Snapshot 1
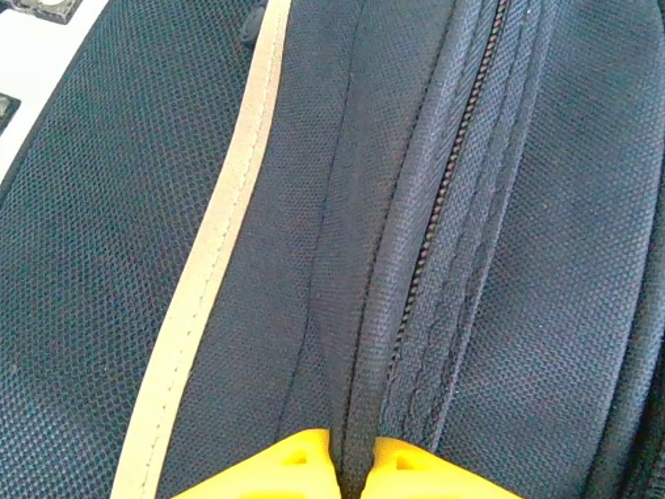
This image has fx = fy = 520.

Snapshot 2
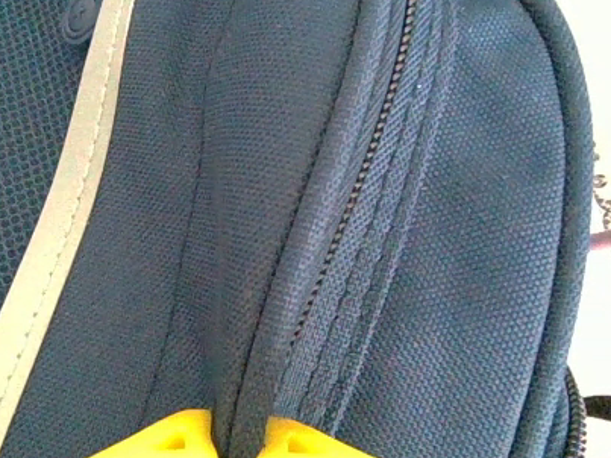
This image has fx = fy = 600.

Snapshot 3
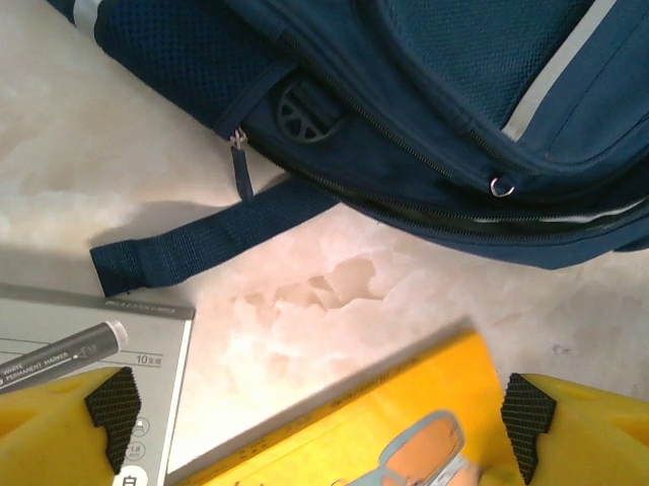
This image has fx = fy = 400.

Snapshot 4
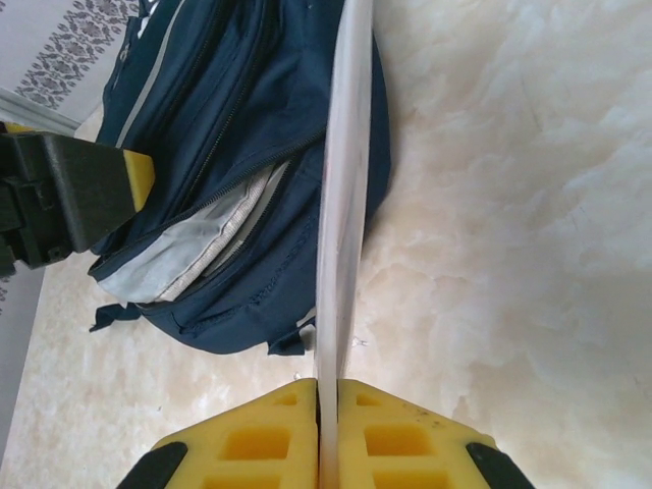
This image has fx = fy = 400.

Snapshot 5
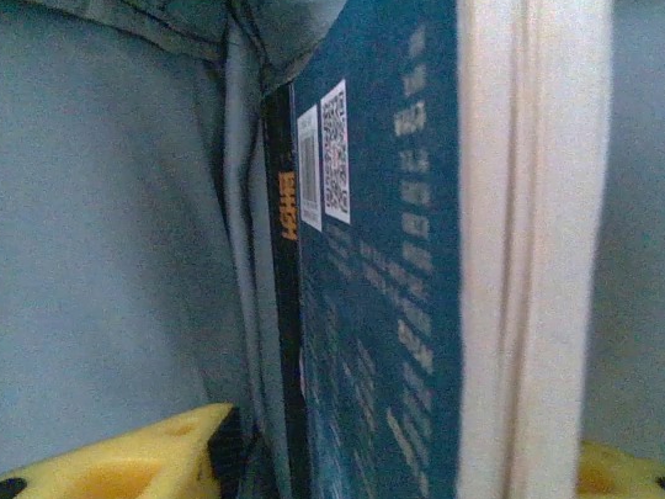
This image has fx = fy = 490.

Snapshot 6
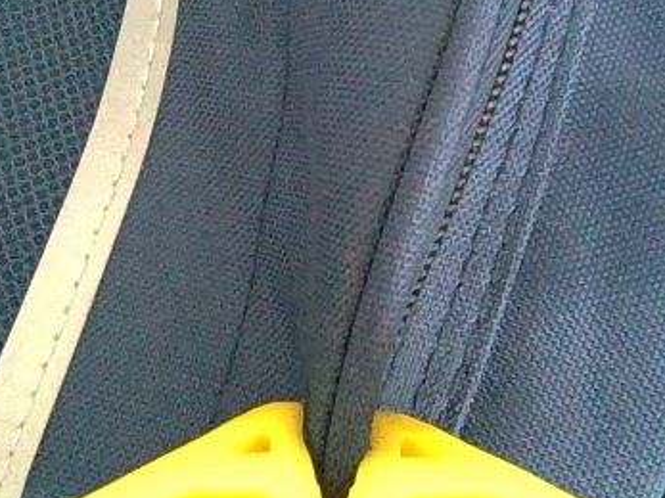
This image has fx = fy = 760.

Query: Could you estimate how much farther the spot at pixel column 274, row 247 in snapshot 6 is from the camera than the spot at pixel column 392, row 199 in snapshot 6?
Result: 1.0 inches farther.
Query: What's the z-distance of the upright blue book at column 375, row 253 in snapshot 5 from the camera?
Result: Roughly 2.8 inches.
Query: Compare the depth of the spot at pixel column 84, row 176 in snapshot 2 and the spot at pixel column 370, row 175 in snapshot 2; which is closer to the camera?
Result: It's the spot at pixel column 370, row 175 in snapshot 2.
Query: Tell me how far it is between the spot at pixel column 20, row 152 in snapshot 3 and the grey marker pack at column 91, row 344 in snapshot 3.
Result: Around 3.9 inches.
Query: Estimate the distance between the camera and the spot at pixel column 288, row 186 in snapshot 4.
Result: Approximately 9.3 inches.
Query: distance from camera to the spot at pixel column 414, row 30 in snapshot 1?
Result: Around 3.4 inches.
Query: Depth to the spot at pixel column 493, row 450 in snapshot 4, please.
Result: 2.4 inches, roughly.
